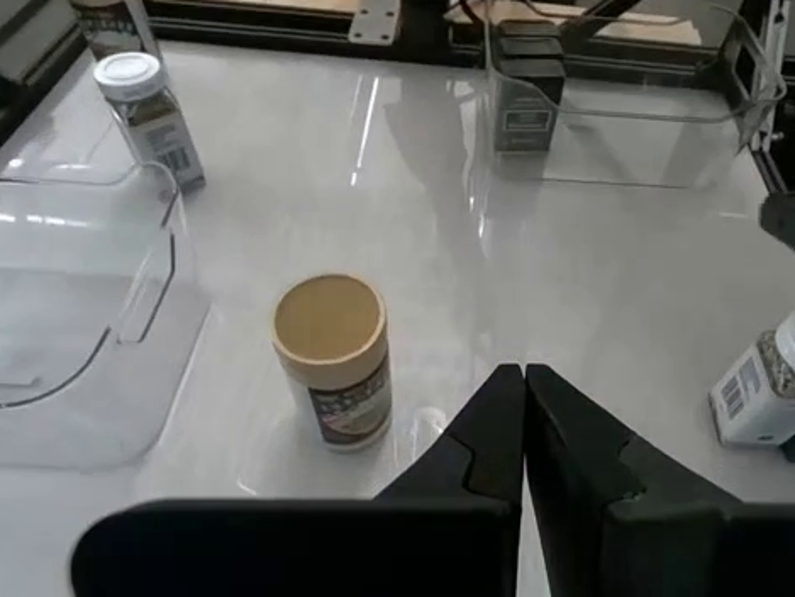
Q: If the white-lidded jar near [787, 377] is tapped gently on its right side as the camera sees it, so it shifts a bit, are the tan-lidded jar near [334, 360] and the white-lidded jar near [787, 377] closer together or further apart afterwards?
A: closer together
Q: Poking the tan-lidded jar near [334, 360] so it drifts away from the white-lidded jar near [787, 377]: right or left side, as the camera sees it?
A: right
